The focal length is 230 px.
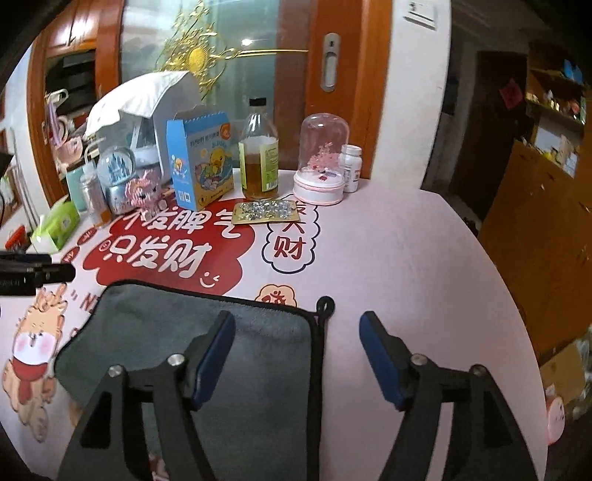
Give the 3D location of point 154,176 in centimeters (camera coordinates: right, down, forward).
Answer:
(-29.2, -16.0, 37.9)

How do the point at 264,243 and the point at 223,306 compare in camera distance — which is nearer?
the point at 223,306

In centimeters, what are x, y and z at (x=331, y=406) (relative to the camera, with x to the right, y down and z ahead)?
(3.2, 14.0, 17.3)

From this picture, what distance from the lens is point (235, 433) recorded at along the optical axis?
13.6 centimetres

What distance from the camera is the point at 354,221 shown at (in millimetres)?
402

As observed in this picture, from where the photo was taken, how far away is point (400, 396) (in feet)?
0.197

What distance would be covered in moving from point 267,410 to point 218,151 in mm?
428

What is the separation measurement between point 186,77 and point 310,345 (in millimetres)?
611

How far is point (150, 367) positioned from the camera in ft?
0.561

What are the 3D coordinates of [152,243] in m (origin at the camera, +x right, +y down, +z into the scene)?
(-0.246, -0.019, 0.330)

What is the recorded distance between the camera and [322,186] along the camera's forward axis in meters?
0.411

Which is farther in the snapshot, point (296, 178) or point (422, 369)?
point (296, 178)

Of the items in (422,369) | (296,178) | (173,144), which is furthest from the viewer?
(296,178)

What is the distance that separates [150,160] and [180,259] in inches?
12.22

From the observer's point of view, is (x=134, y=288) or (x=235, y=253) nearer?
(x=134, y=288)

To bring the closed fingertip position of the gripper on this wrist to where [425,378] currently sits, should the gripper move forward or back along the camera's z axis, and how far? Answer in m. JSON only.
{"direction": "back", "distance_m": 0.068}

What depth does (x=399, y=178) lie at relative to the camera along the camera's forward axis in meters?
0.565

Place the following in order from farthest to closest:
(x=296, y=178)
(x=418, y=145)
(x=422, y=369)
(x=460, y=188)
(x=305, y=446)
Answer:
(x=460, y=188), (x=418, y=145), (x=296, y=178), (x=305, y=446), (x=422, y=369)

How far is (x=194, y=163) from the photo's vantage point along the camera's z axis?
1.131 feet

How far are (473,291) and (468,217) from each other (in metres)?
2.507

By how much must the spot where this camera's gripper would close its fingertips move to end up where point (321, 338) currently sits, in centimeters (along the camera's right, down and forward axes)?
(2.4, 5.0, 9.1)

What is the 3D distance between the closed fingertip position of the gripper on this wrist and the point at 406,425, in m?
0.090

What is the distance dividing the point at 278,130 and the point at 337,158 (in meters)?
0.255

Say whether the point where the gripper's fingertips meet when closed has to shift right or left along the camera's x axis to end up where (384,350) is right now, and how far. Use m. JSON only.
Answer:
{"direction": "right", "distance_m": 0.034}

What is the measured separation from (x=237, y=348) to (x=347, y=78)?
1.933ft

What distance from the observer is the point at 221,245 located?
33.4cm

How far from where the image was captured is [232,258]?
1.036 feet
